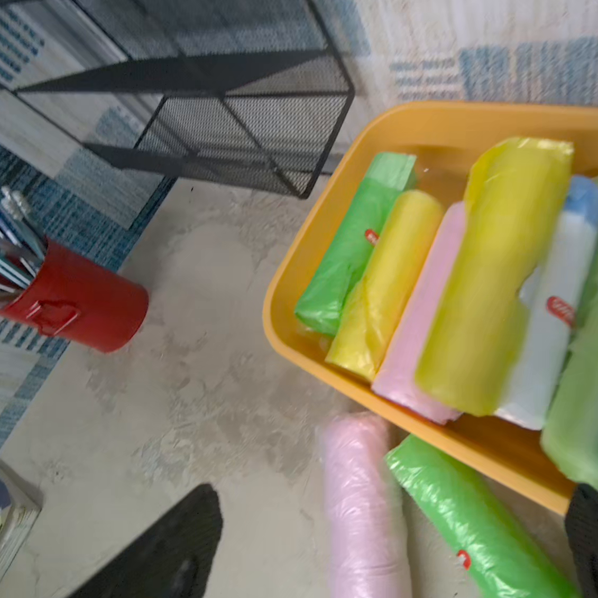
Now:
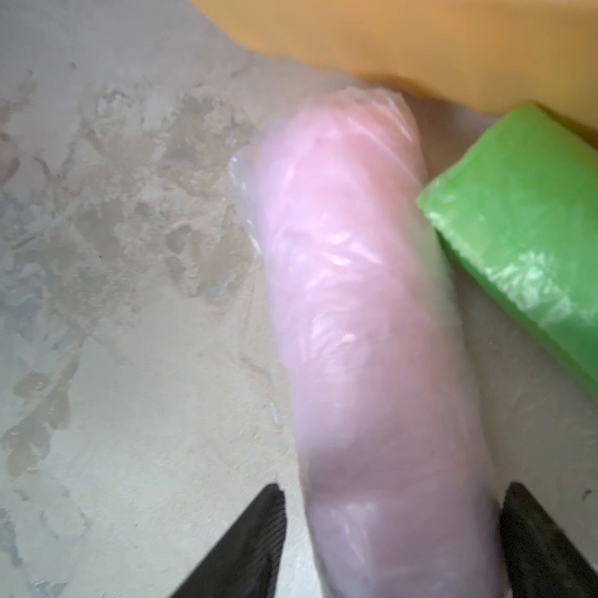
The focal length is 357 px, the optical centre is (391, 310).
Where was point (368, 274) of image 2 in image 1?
[363, 484]
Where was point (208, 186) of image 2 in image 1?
[293, 414]
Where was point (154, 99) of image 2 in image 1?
[271, 362]
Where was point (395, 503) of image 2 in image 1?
[366, 580]
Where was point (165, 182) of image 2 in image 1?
[271, 407]
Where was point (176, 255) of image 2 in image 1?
[272, 447]
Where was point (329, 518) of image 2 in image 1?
[341, 586]
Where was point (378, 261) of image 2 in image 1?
[368, 479]
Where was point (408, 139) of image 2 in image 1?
[384, 429]
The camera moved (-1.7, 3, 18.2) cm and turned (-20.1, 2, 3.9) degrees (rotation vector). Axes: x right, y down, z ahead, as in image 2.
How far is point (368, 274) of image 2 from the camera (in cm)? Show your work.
Same point in image 1: (363, 484)
Lens distortion: small, but non-square pixels can throw off triangulation
Depth ≈ 8.9 cm
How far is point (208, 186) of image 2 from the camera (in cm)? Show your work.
Same point in image 1: (293, 414)
Lens distortion: small, but non-square pixels can throw off triangulation
Depth ≈ 16.8 cm
